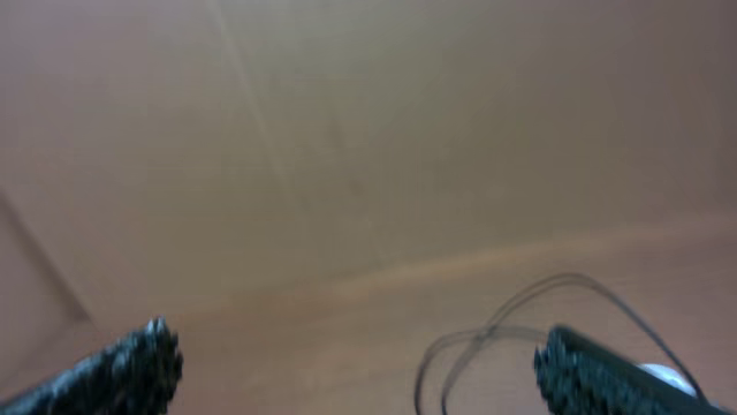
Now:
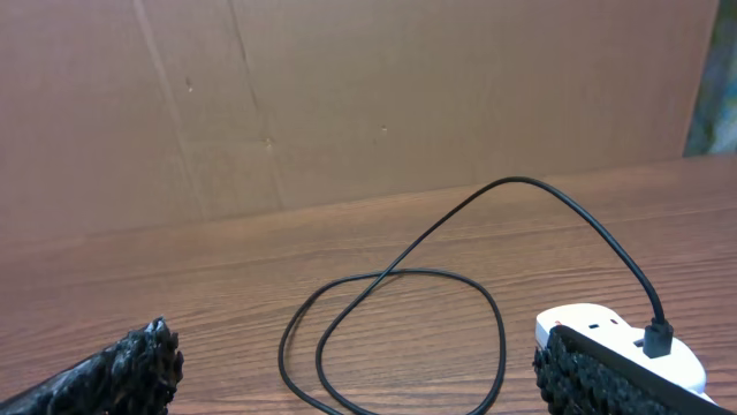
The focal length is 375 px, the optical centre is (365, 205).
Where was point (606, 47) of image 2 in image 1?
[661, 108]
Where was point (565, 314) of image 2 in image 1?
hidden
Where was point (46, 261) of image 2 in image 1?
[210, 318]
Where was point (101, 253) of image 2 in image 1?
[249, 310]
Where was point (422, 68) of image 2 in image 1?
[492, 145]
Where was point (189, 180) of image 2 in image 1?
[306, 247]
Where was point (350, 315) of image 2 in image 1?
[461, 368]
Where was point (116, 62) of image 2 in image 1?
[248, 167]
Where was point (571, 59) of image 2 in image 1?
[628, 121]
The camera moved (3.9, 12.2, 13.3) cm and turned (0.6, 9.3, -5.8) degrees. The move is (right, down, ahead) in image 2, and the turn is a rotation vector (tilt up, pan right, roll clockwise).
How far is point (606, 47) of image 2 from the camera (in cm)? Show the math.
Match in image 1: (661, 108)
Lens distortion: small
Corrected for the turn = (661, 108) rotated by (-0.6, -9.3, 5.8) degrees = (579, 146)
Shift in y = 146 - 47 = 99 px
Pixels from centre = 146 - 205 = -59 px
Depth = (focal length * move down - pixels from centre * move ahead) / shift = (375 * 12.2 - (-59) * 13.3) / 99 = (4575 - (-784.7)) / 99 = 5359.7 / 99 = 54.1 cm
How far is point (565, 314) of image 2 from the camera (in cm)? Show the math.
Match in image 1: hidden, so can't triangulate
Estimated depth: about 30.7 cm
